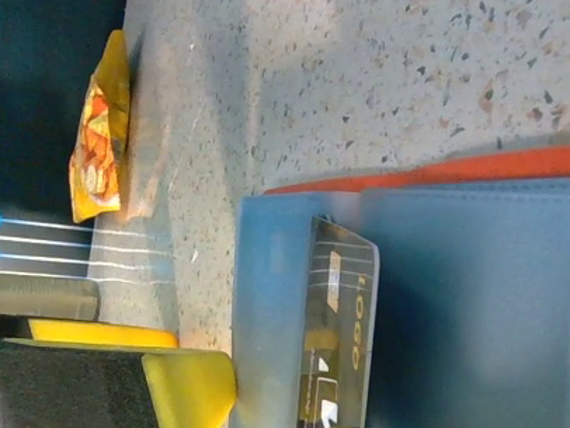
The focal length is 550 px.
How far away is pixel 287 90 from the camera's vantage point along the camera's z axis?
7.26 inches

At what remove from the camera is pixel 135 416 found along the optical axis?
13.7 cm

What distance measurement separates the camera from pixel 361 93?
0.14 metres

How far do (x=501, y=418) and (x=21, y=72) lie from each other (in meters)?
0.60

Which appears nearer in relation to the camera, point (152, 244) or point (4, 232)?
point (152, 244)

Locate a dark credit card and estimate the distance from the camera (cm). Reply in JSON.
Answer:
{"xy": [339, 337], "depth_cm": 10.3}

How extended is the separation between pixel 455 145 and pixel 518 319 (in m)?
0.04

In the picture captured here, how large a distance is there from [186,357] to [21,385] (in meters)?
0.04

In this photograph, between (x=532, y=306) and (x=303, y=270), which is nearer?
(x=532, y=306)

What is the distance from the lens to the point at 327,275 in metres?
0.11

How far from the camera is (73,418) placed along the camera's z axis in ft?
0.43

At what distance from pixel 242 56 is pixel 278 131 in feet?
0.19

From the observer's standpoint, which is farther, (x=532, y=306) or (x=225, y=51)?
(x=225, y=51)

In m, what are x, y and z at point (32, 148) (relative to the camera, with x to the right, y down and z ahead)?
(-0.253, -0.065, 0.595)

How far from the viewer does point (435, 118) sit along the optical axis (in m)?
0.11

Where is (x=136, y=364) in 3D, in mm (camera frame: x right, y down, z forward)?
(-36, 37, 139)

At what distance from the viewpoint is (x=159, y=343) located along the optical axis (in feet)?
0.84

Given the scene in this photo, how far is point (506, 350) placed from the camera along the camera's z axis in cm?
8.2

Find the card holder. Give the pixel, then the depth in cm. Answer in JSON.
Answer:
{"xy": [490, 322], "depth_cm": 8.6}
